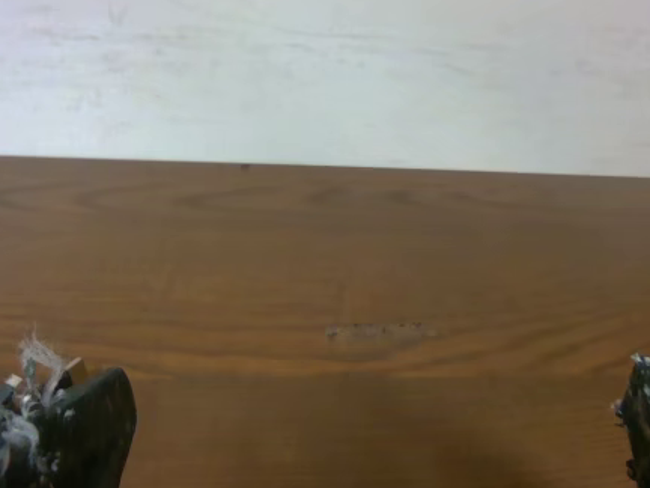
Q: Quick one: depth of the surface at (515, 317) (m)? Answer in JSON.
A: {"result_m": 0.370}
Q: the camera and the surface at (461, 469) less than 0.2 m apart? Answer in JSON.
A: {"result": false}
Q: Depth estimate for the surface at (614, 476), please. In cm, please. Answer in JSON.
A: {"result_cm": 25.7}
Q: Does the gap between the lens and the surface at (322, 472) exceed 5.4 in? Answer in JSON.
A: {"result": true}
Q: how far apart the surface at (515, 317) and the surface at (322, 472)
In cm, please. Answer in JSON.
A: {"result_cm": 19.6}
